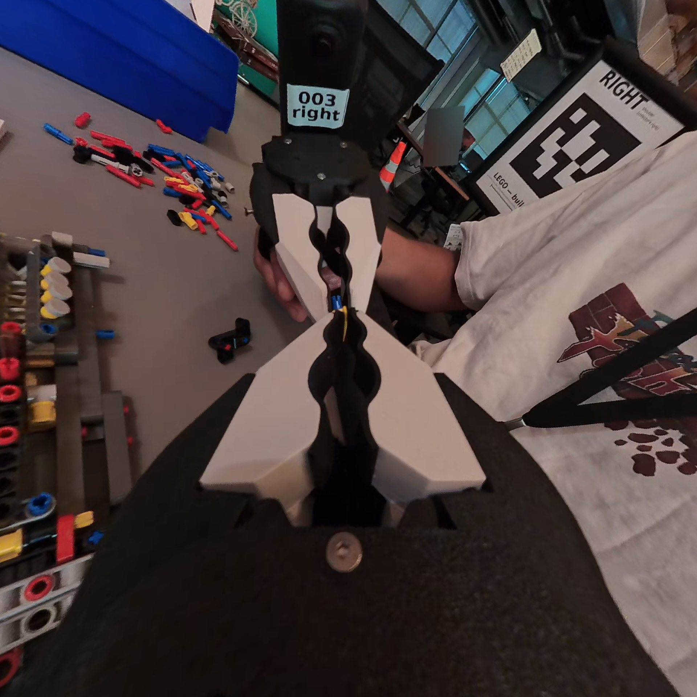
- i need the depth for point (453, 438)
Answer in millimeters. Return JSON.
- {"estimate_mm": 75}
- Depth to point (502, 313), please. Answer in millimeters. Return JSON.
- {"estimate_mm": 322}
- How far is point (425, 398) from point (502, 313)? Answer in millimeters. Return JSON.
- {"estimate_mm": 282}
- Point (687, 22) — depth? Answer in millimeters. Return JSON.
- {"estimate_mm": 2912}
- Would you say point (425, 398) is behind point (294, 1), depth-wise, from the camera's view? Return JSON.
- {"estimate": false}
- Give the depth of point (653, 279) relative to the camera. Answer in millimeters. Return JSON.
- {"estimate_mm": 242}
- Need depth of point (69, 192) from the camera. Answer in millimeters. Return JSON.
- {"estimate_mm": 207}
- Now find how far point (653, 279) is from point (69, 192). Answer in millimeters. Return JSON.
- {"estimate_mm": 454}
